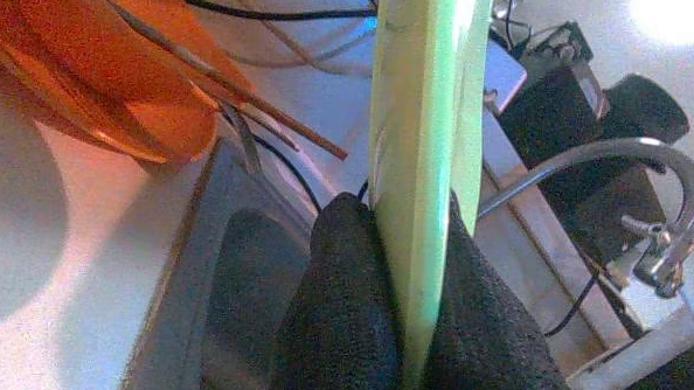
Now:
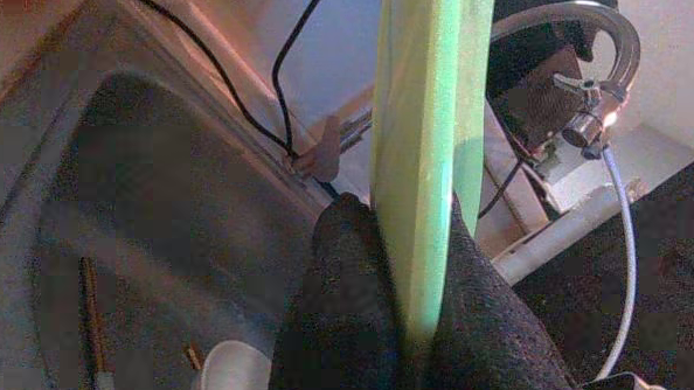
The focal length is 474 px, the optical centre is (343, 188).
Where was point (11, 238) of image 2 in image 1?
[187, 375]
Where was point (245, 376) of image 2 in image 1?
out of view
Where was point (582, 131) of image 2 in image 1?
[653, 272]
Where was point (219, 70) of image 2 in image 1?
[310, 195]
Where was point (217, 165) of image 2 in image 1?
hidden
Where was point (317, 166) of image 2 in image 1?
hidden
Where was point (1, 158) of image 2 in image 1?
[178, 306]
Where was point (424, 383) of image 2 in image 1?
on the gripper
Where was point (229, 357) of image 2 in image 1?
out of view
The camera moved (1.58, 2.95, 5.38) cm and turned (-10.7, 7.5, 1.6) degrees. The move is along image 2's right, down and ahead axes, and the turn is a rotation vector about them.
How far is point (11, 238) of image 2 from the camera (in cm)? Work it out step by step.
In image 1: (187, 375)
Lens distortion: small
Without the rotation = (187, 375) rotated by (10.7, -7.5, -1.6) degrees = (130, 290)
Parallax in x = 130 − 11 = 119 px
Pixels from centre = 130 − 343 = -213 px
Depth = (focal length × move right − pixels from centre × move ahead) / parallax = (474 × 1.58 − (-213) × 5.38) / 119 = (748.92 − (-1145.94)) / 119 = 1894.86 / 119 = 15.9 cm
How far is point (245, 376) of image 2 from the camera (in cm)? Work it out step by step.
In image 1: out of view, so can't triangulate
Depth ≈ 48.3 cm
